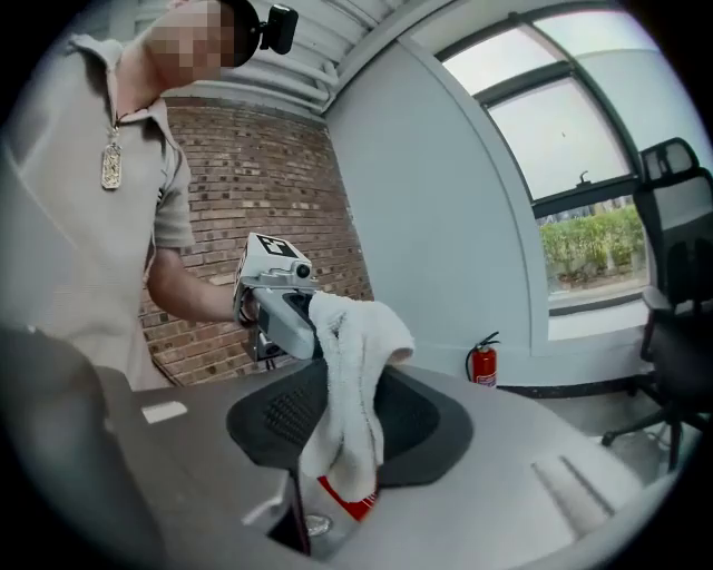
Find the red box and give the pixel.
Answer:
[354,504]

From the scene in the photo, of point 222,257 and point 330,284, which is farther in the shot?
point 330,284

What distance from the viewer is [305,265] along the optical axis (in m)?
0.213

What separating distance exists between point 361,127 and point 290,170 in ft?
2.354

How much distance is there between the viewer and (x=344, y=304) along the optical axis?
0.106 meters

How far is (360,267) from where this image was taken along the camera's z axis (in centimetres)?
136.1

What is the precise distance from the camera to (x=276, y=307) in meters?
0.141

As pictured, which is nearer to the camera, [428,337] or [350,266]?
[428,337]

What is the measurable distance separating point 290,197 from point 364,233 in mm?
631

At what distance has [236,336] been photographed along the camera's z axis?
0.727 metres

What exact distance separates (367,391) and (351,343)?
0.030m

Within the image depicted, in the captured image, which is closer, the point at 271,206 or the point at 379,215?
the point at 271,206

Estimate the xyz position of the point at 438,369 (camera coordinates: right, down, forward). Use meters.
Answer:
(0.599, 0.638, 1.058)

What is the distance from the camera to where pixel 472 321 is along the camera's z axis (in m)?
0.857

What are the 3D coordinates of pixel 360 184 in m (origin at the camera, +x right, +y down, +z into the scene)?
(0.046, -0.786, 1.277)

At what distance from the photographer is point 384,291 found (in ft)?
4.311

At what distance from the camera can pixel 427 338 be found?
3.613 feet

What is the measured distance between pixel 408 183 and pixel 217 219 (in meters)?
1.157
